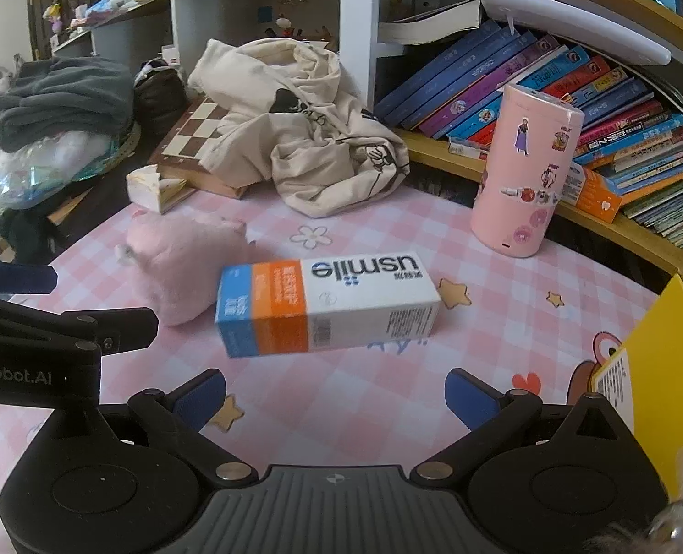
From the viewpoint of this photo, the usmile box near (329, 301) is 21.5 cm away.
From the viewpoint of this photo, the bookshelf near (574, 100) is 31.4 cm away.
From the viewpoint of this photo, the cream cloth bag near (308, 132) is 35.3 cm away.
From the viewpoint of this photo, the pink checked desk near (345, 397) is 20.9 cm away.
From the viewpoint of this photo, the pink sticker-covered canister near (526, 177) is 26.9 cm away.
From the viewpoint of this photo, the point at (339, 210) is 36.4 cm away.
